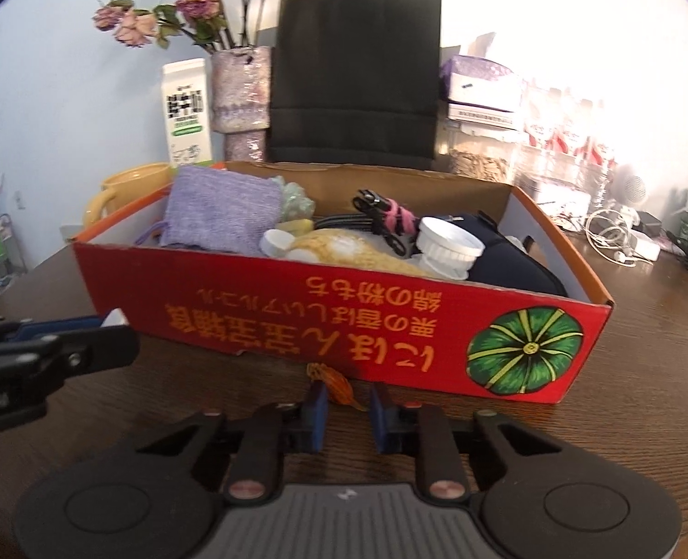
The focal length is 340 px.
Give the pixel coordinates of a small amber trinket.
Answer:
(332, 384)

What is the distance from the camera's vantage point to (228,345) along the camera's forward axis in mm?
190

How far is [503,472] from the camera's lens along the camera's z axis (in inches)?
2.26

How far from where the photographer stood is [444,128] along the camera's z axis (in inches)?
17.88

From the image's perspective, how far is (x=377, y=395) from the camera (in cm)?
11.5

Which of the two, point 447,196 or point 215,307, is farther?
point 447,196

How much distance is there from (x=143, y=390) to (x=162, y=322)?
46mm

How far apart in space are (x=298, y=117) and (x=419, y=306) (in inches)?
17.57

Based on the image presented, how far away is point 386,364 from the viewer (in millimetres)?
169

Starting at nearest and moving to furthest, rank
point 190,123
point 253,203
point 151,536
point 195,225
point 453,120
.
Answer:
point 151,536 < point 195,225 < point 253,203 < point 453,120 < point 190,123

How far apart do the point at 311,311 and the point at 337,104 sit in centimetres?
41.4

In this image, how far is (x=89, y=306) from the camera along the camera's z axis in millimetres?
241

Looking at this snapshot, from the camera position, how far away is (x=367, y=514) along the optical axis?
47 millimetres

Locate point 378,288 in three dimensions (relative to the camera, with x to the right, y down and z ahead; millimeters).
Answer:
(15, 4, 146)

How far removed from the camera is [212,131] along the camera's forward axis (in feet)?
1.765

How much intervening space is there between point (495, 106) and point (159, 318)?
0.455 meters

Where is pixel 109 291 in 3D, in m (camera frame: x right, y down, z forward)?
(-0.160, 0.005, 0.193)

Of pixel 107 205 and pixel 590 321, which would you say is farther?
pixel 107 205
